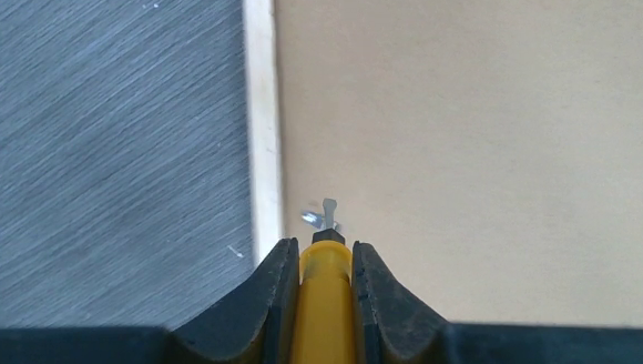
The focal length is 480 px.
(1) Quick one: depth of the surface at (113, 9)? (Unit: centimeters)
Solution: 26.7
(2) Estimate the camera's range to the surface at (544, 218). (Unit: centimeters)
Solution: 26.3
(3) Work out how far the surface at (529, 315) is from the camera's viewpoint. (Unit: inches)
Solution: 10.7
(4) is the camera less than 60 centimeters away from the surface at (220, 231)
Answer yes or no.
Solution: yes
